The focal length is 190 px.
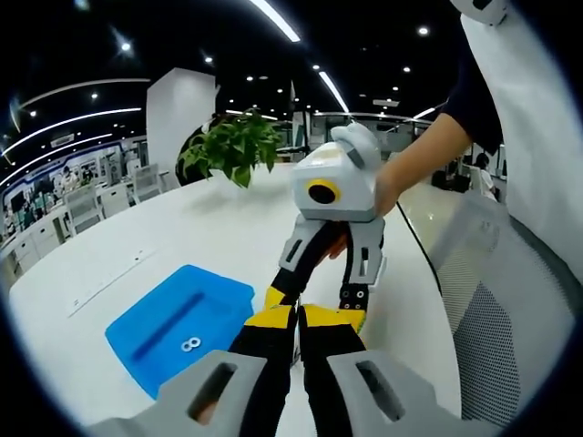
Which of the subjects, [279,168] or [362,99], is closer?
[279,168]

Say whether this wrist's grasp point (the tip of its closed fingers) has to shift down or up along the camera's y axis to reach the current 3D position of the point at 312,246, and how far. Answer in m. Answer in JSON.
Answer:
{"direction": "up", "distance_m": 0.031}

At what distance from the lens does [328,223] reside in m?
0.195

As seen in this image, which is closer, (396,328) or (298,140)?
(396,328)

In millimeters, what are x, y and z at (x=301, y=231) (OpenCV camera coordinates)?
(7, 13, 203)

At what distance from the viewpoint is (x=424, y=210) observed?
9.680ft

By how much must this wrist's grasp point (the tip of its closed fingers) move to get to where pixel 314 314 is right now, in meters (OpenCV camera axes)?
(0.007, -0.006, -0.019)

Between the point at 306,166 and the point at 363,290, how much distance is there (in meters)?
0.111

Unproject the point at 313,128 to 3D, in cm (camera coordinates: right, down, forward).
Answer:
(56.1, -277.5, 543.4)

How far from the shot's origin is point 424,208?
3.079m

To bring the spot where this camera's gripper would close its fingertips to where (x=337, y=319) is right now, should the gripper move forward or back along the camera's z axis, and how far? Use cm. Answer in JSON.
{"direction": "back", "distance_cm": 2.6}

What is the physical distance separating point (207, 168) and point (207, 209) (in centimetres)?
15.1

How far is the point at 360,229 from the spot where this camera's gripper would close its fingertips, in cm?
9.3

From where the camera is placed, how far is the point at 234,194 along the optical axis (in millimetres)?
796

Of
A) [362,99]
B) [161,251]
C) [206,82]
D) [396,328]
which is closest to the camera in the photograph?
[396,328]

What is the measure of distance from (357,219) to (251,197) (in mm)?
624

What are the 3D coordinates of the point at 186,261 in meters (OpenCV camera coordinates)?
(-0.220, 0.086, 0.336)

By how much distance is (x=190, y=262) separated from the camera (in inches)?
13.13

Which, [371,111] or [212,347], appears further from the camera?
[371,111]

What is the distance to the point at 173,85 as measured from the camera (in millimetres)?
2068

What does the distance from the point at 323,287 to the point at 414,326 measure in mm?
149

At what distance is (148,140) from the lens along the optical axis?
2.566 m

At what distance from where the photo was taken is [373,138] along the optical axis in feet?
0.483

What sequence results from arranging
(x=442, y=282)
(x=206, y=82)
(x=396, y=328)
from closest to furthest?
(x=396, y=328)
(x=442, y=282)
(x=206, y=82)

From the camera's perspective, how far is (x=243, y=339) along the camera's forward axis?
0.226ft

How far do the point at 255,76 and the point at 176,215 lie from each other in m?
4.195

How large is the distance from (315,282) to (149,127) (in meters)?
3.899
